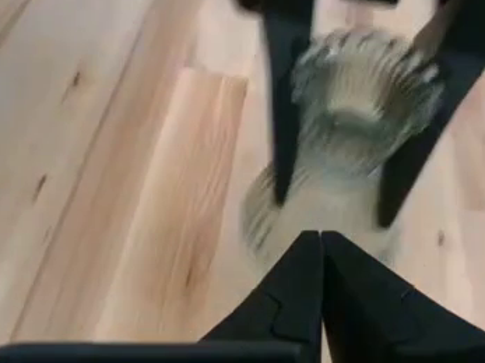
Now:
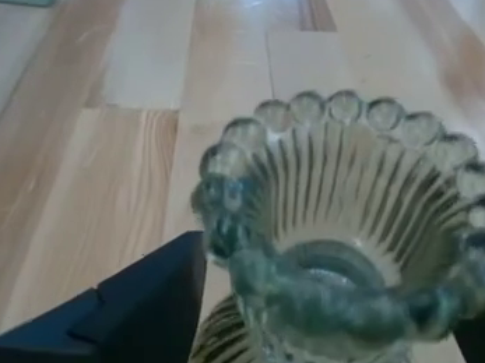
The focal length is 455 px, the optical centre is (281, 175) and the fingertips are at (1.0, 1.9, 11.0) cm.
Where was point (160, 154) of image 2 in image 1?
[231, 114]
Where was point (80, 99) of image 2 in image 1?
[181, 58]
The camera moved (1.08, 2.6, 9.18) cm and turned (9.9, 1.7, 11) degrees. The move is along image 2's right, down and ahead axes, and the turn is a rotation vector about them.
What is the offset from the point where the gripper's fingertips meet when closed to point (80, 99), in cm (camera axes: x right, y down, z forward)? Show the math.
Match in image 1: (181, 58)
Lens distortion: small
With the camera's turn undone = (181, 58) rotated by (-9.9, -1.7, -11) degrees = (157, 160)
Parallax in x = 157 − 80 = 77 px
Pixels from centre = 157 − 281 = -124 px
Depth = (focal length × move right − pixels from centre × move ahead) ÷ parallax = (455 × 1.08 − (-124) × 9.18) ÷ 77 = (491.4 − (-1138.32)) ÷ 77 = 1629.72 ÷ 77 = 21.2 cm
Right of the camera = (x − centre x) × depth ÷ focal length = (80 − 281) × 21.2 ÷ 455 = -9.4 cm
Down from the camera = (y − centre y) × depth ÷ focal length = (99 − 175) × 21.2 ÷ 455 = -3.5 cm
Offset = (right, down, depth) − fingertips = (-9.4, -3.5, 21.2) − (1.0, 1.9, 11.0) = (-10.4, -5.4, 10.2) cm
Between the fingers? no
